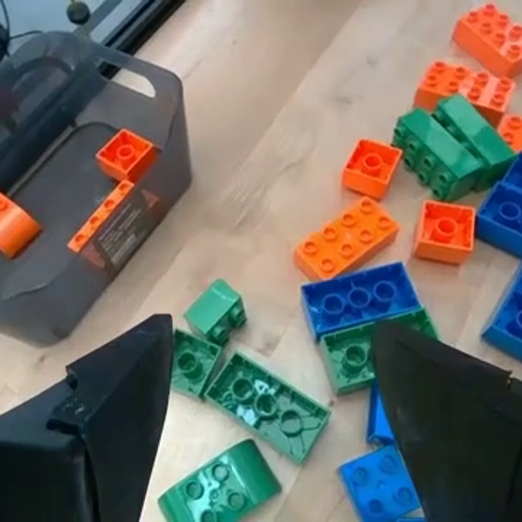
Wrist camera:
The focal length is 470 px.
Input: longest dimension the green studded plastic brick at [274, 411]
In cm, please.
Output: 6.7 centimetres
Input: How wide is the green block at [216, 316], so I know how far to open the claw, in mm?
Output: 33 millimetres
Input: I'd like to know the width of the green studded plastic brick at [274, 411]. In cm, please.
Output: 3.3 centimetres
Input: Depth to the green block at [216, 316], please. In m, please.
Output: 0.283 metres
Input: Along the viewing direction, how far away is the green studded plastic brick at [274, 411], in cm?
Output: 26.7 centimetres
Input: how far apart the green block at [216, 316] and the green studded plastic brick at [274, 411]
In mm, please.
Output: 64 millimetres
